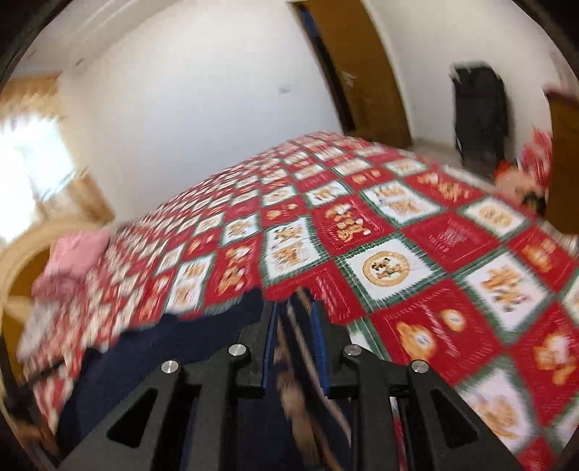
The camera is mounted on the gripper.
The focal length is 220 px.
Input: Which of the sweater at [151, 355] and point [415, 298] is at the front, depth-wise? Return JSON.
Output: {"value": "point [415, 298]"}
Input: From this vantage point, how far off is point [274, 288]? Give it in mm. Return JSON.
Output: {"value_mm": 277}
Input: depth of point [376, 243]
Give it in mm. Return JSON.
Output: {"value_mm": 266}
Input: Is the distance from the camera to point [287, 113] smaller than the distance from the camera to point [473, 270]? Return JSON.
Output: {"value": false}
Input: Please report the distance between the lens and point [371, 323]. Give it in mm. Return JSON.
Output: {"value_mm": 186}
